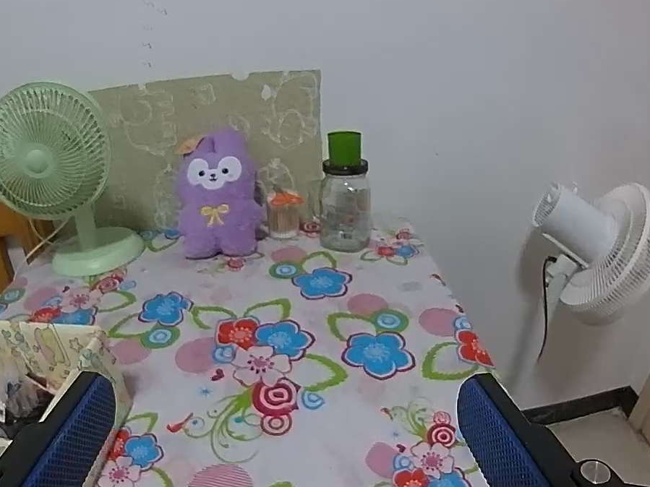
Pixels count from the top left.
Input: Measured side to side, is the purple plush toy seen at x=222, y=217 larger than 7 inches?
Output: No.
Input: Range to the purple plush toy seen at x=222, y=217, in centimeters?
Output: 69.9 centimeters.
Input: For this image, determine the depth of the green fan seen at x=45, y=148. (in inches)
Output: 21.8 inches.
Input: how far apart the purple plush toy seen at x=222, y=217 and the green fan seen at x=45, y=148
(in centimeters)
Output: 29.5 centimeters.
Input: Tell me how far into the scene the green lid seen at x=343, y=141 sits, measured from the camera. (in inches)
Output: 25.6 inches.
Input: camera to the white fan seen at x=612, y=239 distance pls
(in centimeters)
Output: 64.8 centimeters.
